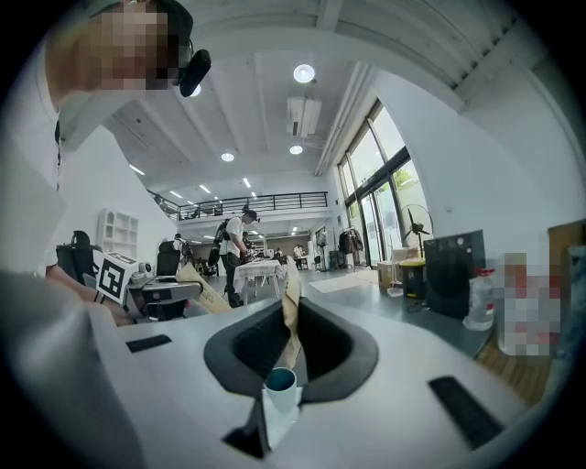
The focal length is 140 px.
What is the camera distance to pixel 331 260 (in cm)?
533.2

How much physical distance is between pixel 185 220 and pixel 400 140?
28.413ft

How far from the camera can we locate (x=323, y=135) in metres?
4.978

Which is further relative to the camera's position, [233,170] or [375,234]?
[233,170]

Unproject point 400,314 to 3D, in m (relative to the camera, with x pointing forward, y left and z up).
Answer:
(1.237, -1.238, -0.964)

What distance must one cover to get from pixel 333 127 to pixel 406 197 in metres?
3.167

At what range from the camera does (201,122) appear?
4.032 m

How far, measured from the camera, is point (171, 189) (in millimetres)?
6165

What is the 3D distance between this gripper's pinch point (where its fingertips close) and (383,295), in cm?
251.7

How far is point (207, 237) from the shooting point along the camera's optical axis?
266.70 inches

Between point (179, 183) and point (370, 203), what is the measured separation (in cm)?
909.9

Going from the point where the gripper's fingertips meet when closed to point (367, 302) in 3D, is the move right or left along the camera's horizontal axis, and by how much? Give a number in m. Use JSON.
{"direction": "right", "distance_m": 1.089}

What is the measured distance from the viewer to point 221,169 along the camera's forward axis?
20.735 ft

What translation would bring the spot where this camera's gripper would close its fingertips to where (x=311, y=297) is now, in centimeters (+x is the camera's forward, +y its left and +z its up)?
(229.3, -33.1, -114.9)

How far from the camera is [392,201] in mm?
2852

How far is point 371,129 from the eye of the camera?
116.07 inches

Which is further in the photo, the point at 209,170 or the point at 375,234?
the point at 209,170

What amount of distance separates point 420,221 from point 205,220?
7625 mm

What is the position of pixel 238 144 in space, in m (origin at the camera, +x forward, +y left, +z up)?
(5.394, 2.500, 3.941)

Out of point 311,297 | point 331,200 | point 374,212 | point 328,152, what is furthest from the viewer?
point 331,200

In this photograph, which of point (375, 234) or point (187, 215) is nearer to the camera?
point (375, 234)

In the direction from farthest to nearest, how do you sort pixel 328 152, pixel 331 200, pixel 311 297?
pixel 331 200 → pixel 328 152 → pixel 311 297

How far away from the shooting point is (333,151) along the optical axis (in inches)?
191.96

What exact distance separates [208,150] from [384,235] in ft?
26.690

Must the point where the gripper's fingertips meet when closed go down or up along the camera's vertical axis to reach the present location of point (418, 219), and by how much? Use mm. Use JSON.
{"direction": "up", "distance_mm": 283}

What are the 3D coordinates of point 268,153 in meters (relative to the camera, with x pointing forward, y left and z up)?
(6.121, 1.225, 3.786)

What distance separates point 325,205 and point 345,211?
53.39 inches
